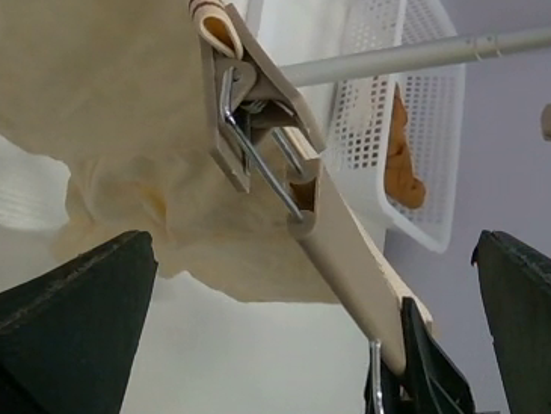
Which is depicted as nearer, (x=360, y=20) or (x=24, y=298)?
(x=24, y=298)

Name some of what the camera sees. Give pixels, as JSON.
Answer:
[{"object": "underwear", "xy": [32, 18]}]

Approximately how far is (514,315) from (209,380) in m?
0.491

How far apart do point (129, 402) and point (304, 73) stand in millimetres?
326

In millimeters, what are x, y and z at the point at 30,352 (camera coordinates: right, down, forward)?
(-38, 23, 97)

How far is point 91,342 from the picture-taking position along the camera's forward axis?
119 mm

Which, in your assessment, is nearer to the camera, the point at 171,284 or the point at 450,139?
the point at 171,284

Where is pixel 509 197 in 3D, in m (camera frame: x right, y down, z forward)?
(0.357, -0.015, 0.868)

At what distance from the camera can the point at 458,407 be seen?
30.5cm

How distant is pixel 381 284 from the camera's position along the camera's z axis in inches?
9.45

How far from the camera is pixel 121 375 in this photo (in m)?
0.136

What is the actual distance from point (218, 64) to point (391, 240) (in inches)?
32.45

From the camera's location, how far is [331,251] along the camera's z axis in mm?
190

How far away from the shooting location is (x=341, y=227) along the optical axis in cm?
19.9

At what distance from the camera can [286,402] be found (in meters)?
0.686

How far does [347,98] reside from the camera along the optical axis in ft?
2.455

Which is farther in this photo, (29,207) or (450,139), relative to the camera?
(450,139)

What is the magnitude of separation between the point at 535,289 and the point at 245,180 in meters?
0.096
